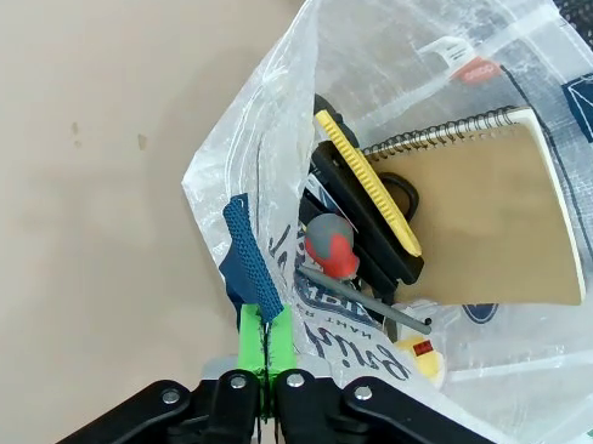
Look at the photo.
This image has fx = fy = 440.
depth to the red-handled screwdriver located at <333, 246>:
26.3 cm
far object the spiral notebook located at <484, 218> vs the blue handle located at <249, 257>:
the spiral notebook
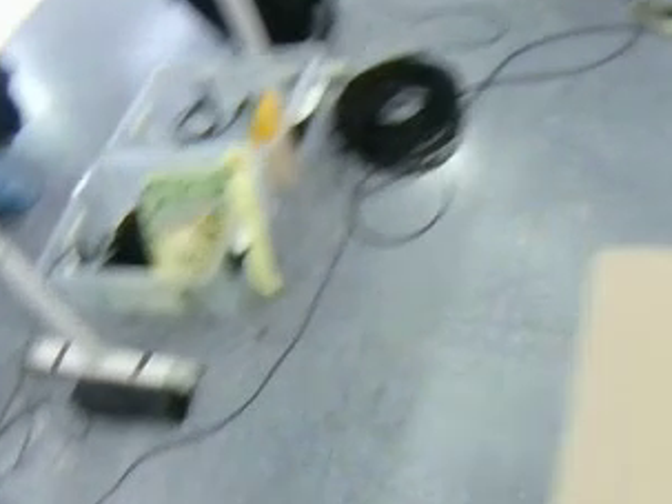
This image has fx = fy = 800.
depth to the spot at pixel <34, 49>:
316.6 cm
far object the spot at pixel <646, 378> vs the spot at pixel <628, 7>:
the spot at pixel <628, 7>
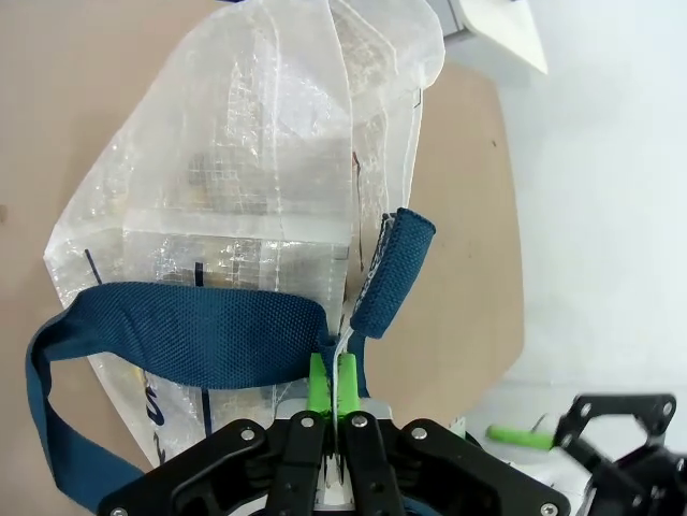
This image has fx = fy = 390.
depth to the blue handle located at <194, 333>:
14.4 cm
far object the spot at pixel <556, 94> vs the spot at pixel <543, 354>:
the spot at pixel <543, 354>
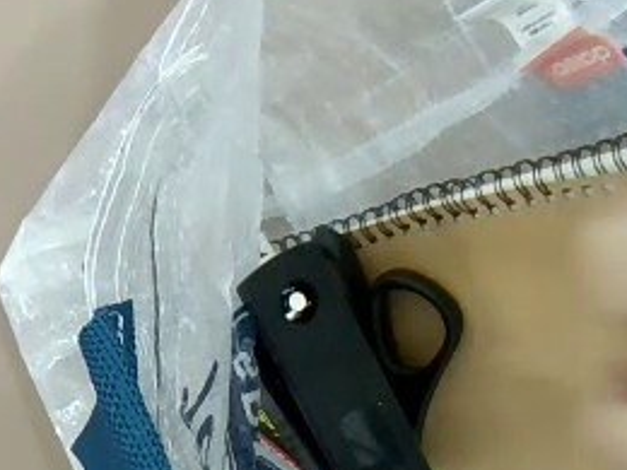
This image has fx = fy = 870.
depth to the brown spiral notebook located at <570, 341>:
29.0 cm
